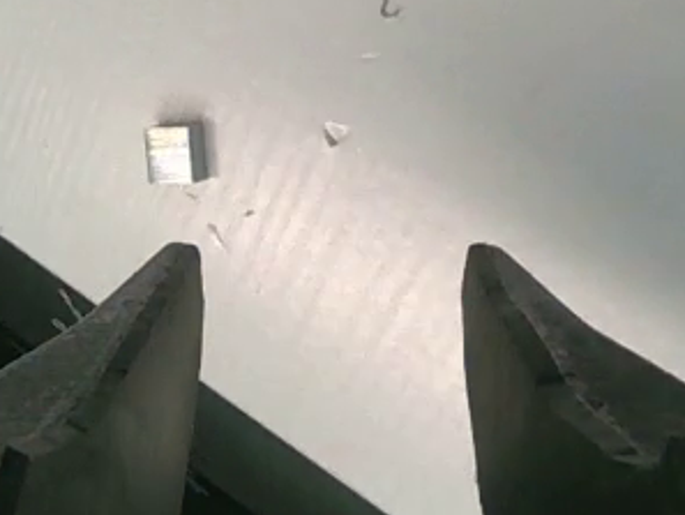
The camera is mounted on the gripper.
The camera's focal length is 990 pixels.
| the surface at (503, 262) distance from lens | 13.4 cm. |
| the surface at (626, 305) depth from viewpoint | 20.1 cm. |
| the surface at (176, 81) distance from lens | 23.1 cm. |
